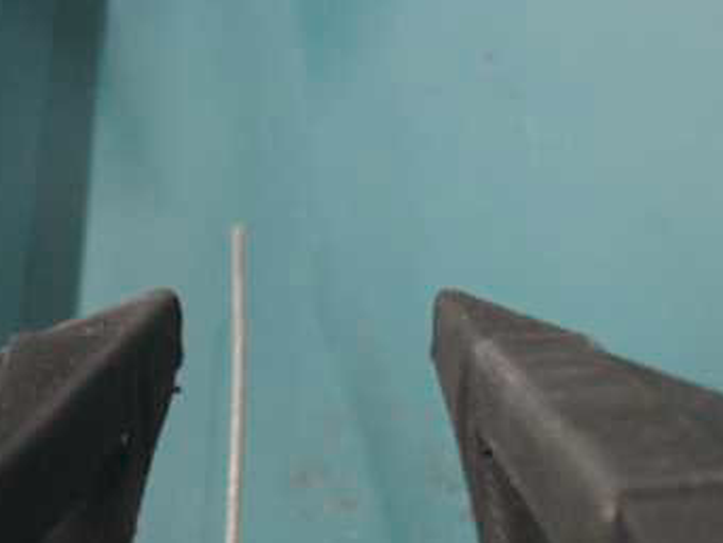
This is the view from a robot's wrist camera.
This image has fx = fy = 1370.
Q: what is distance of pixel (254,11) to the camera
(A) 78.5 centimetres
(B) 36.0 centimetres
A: (B) 36.0 centimetres
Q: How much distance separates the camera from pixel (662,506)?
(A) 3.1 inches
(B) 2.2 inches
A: (A) 3.1 inches
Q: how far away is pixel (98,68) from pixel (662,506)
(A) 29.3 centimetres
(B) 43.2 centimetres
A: (A) 29.3 centimetres
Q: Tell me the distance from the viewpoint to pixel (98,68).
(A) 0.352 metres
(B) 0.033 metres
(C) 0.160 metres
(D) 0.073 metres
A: (A) 0.352 metres
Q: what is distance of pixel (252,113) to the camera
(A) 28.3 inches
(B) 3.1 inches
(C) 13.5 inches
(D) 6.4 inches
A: (C) 13.5 inches
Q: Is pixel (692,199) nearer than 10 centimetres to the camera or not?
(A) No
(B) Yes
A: (A) No
